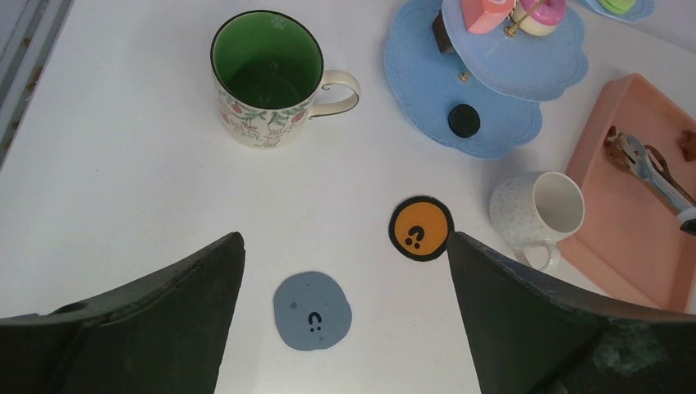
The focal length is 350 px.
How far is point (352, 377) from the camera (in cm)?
38.7
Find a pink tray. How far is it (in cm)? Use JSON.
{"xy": [629, 249], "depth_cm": 51.8}
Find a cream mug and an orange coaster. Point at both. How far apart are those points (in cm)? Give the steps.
Cream mug: at (528, 226), depth ≈ 41.0 cm
Orange coaster: at (421, 223), depth ≈ 44.8 cm
Difference in the image plane ≈ 11.8 cm
Depth difference = 44.8 - 41.0 = 3.8 cm
Total distance = sqrt(difference in the image plane^2 + depth difference^2) = sqrt(11.8^2 + 3.8^2) = 12.4 cm
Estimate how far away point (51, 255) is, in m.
0.334
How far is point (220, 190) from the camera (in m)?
0.389
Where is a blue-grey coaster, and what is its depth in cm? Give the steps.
Position in the image: (310, 303)
Edges: (304, 272), (320, 349)
Size in pixels = sqrt((320 - 304)^2 + (349 - 272)^2) = 79 px
Real size ≈ 8.4 cm
Distance from the camera = focal length * real size / size in pixels = 350 * 8.4 / 79 = 37.2 cm
